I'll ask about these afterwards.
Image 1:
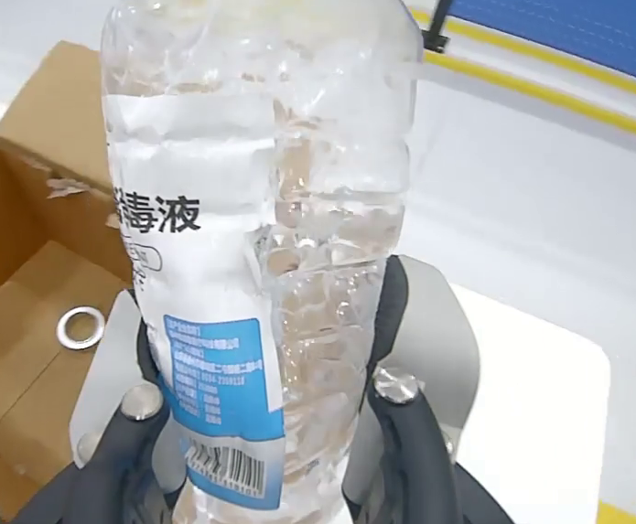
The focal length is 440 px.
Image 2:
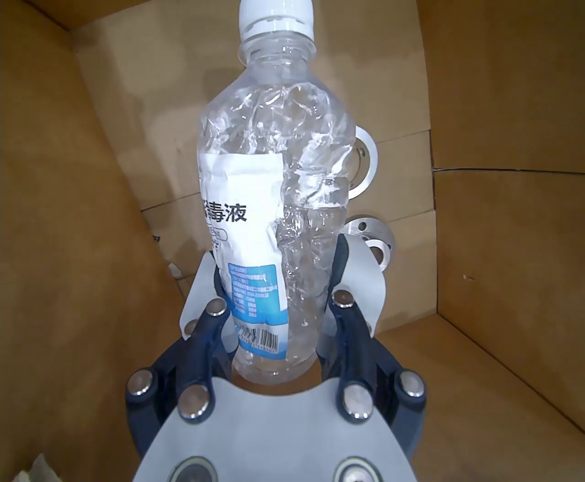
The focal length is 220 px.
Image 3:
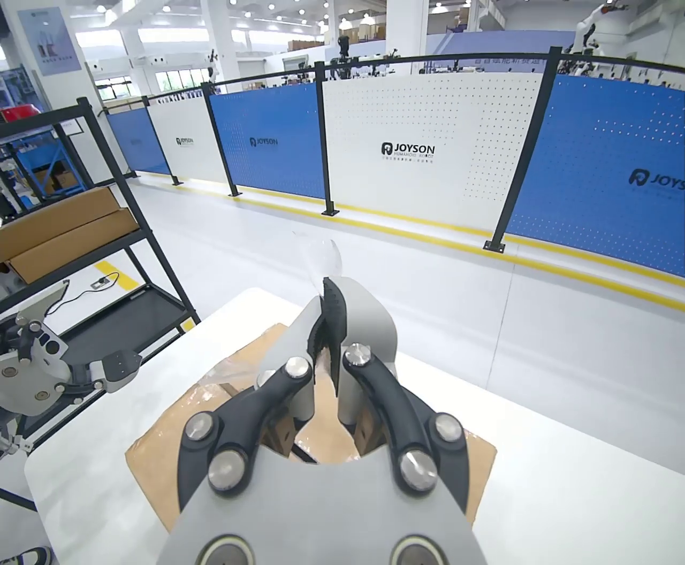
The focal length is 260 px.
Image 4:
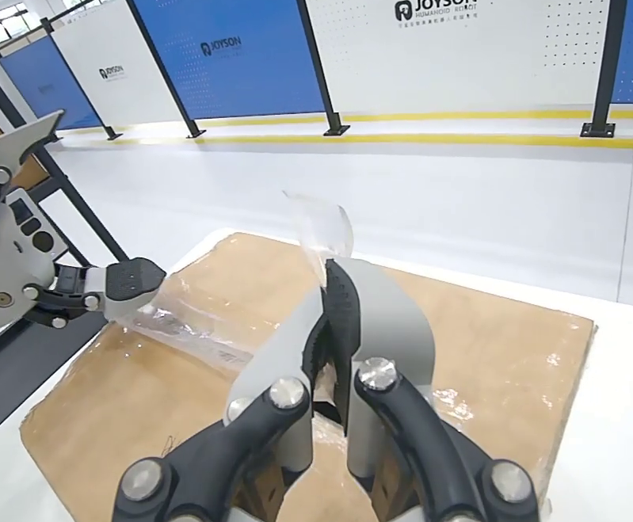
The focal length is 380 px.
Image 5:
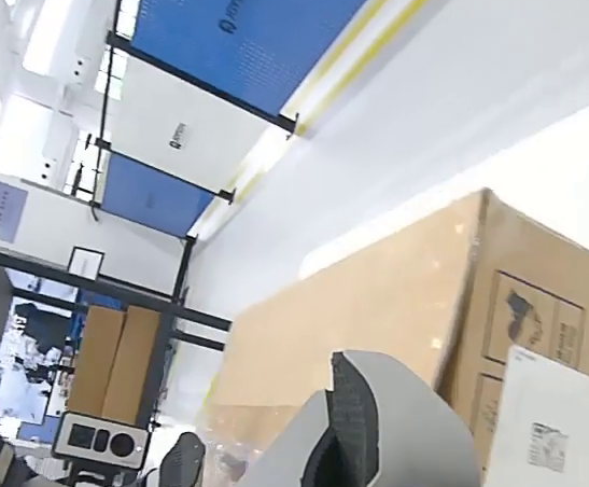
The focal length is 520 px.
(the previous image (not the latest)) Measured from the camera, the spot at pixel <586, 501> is 0.3 m away.
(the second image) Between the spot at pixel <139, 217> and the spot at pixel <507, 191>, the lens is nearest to the spot at pixel <507, 191>.
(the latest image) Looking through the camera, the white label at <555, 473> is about 0.2 m away.
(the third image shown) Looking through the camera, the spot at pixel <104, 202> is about 0.7 m away.
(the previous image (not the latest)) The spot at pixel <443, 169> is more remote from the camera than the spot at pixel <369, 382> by 1.7 m.
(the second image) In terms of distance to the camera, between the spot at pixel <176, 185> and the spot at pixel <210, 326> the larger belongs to the spot at pixel <176, 185>.
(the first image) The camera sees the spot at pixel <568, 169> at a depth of 1.7 m.
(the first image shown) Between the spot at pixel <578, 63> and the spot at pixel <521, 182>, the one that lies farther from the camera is the spot at pixel <578, 63>.
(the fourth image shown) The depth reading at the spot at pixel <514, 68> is 1.8 m.
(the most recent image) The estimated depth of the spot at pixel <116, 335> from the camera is 1.0 m.
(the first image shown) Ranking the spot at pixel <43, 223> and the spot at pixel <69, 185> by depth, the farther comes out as the spot at pixel <43, 223>.
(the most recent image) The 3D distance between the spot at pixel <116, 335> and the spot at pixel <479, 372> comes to 0.9 m.
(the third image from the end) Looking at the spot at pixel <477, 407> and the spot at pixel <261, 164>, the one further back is the spot at pixel <261, 164>.
